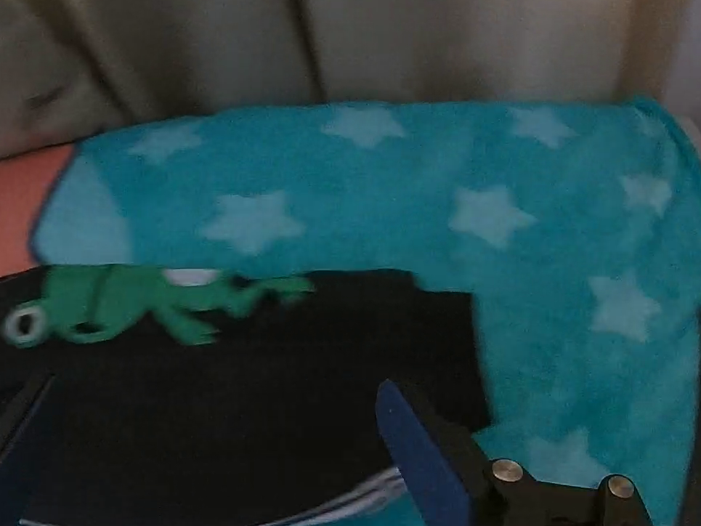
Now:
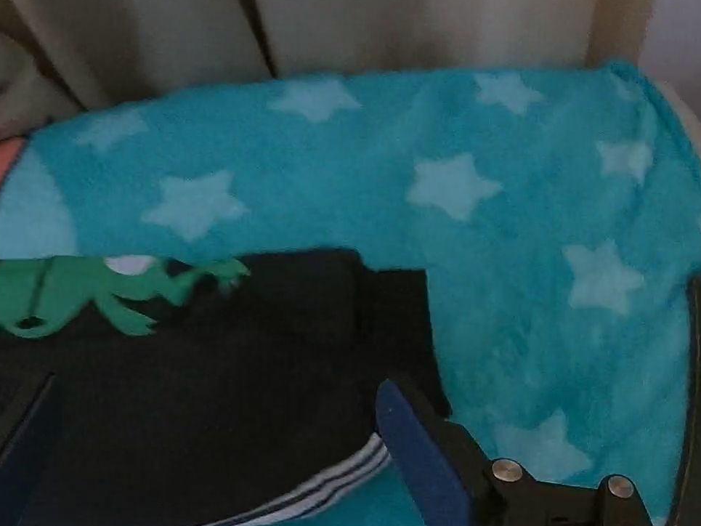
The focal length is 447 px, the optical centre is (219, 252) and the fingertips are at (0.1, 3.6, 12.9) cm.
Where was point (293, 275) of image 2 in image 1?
[350, 293]
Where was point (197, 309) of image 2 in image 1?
[260, 322]
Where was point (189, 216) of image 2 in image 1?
[247, 232]
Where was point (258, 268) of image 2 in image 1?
[322, 285]
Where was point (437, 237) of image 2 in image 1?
[477, 263]
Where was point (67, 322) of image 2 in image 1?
[125, 329]
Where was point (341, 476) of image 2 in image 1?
[397, 477]
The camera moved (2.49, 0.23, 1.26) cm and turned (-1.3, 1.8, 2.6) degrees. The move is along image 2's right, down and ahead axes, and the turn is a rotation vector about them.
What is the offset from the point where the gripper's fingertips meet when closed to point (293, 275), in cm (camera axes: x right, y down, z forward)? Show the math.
In image 1: (350, 293)
Lens distortion: too large to triangulate
Depth by eye ≈ 18.5 cm
Right of the camera = (x − centre x) × depth ÷ focal length = (293 − 219) × 18.5 ÷ 447 = 3.1 cm
Down from the camera = (y − centre y) × depth ÷ focal length = (275 − 252) × 18.5 ÷ 447 = 1.0 cm
Offset = (right, down, depth) − fingertips = (3.1, 1.0, 18.5) − (0.1, 3.6, 12.9) = (3.0, -2.6, 5.6) cm
Between the fingers? no
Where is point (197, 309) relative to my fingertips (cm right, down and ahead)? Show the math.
In image 1: (260, 322)
Lens distortion: small
Corrected for the turn = (260, 322) rotated by (1.3, -1.8, -2.6) degrees = (249, 310)
Parallax in x = 249 − 197 = 52 px
Pixels from centre = 249 − 219 = 30 px
Depth = (focal length × move right − pixels from centre × move ahead) ÷ parallax = (447 × 2.49 − 30 × 1.26) ÷ 52 = (1113.03 − 37.8) ÷ 52 = 1075.23 ÷ 52 = 20.7 cm
Right of the camera = (x − centre x) × depth ÷ focal length = (197 − 219) × 20.7 ÷ 447 = -1.0 cm
Down from the camera = (y − centre y) × depth ÷ focal length = (309 − 252) × 20.7 ÷ 447 = 2.6 cm
Offset = (right, down, depth) − fingertips = (-1.0, 2.6, 20.7) − (0.1, 3.6, 12.9) = (-1.1, -1.0, 7.8) cm
Between the fingers? no
